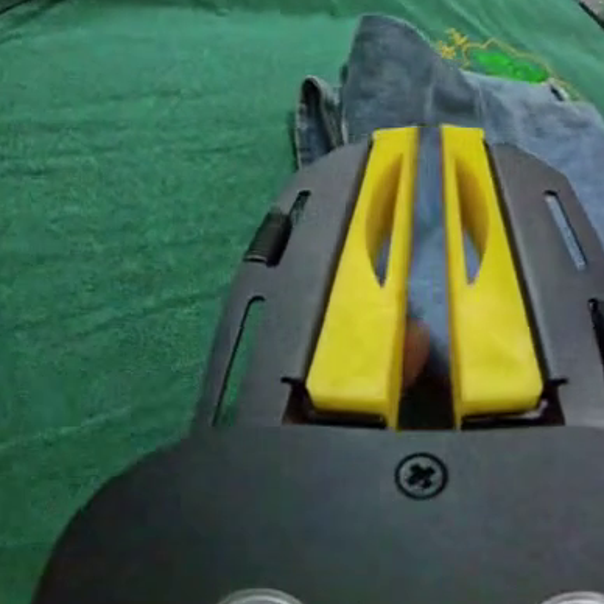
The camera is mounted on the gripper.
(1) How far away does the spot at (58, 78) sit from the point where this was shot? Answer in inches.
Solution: 12.1 in
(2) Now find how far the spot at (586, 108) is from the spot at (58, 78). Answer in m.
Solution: 0.605 m
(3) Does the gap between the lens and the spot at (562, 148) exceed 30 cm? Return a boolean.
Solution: true
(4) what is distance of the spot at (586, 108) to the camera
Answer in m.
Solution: 0.451 m
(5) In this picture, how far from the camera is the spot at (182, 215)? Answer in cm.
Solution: 30.8 cm
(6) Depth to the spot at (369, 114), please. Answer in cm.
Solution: 28.1 cm
